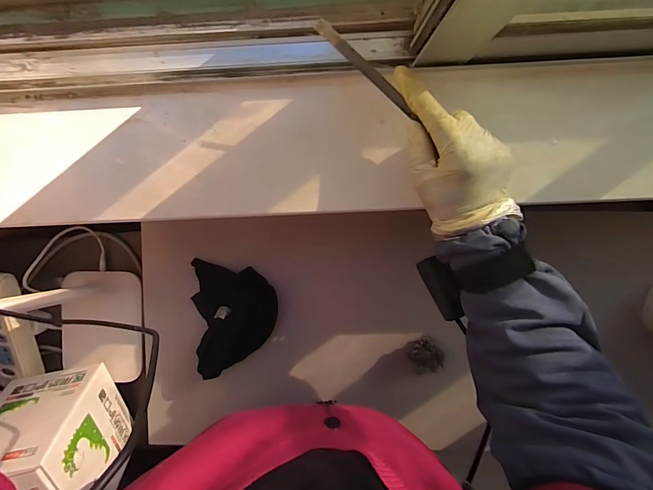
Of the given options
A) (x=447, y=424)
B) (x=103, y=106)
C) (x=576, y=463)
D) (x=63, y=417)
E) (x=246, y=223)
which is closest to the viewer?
(x=576, y=463)

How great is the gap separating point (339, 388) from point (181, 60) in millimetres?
461

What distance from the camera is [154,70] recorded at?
391 mm

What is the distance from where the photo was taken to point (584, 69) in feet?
1.28

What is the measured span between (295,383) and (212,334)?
0.14m

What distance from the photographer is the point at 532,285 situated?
35.0cm

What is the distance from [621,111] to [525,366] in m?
0.27

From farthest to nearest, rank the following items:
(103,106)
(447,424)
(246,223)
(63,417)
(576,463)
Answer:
(246,223), (447,424), (63,417), (103,106), (576,463)

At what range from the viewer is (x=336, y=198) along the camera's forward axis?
0.39 m

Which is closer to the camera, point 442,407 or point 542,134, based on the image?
point 542,134

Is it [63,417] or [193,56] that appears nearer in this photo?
[193,56]

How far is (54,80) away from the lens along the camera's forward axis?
15.15 inches

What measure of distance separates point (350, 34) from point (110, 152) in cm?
27.8

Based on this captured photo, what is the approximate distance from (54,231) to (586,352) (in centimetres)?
61.2

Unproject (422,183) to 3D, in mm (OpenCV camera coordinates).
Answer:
(88, -57, 359)

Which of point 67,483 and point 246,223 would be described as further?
point 246,223

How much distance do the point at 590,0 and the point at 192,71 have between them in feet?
1.15

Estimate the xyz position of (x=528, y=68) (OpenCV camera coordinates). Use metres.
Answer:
(0.195, -0.172, 0.385)

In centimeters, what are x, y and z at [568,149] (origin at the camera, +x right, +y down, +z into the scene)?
(24.2, -9.6, 40.0)

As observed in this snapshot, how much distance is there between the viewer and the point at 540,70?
0.39 metres

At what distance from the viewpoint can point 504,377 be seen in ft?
1.16

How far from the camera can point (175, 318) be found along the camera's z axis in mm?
529

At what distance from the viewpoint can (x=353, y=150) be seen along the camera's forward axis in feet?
1.28
